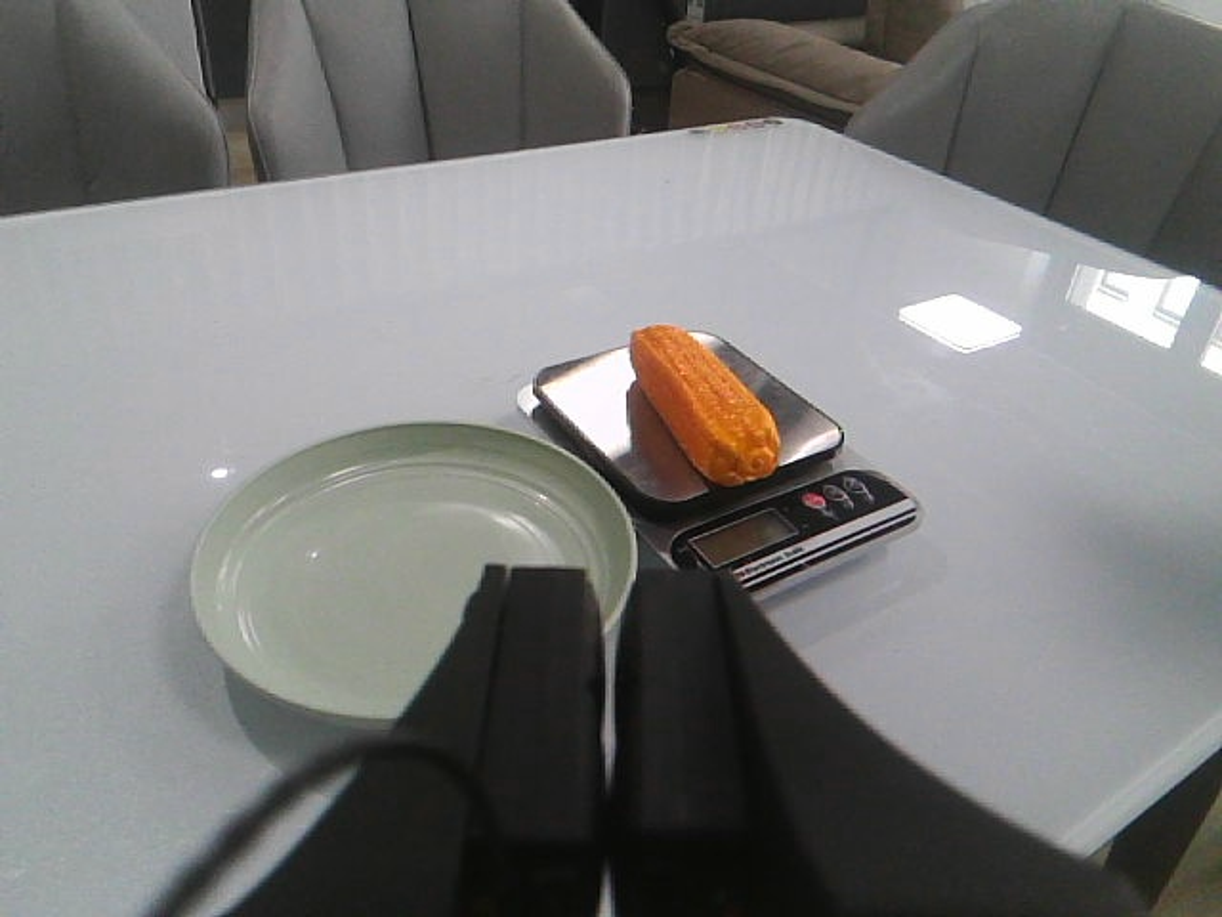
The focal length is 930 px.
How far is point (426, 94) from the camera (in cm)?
122.9
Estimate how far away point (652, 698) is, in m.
0.090
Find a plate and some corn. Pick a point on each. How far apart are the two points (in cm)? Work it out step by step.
Plate: at (337, 572), depth ≈ 44.6 cm
Corn: at (722, 428), depth ≈ 45.3 cm
Offset in the image plane ≈ 19.6 cm
Depth offset = 45.3 - 44.6 = 0.7 cm
Distance = √(offset in the image plane² + depth offset²) = √(19.6² + 0.7²) = 19.6 cm
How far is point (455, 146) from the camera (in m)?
1.255
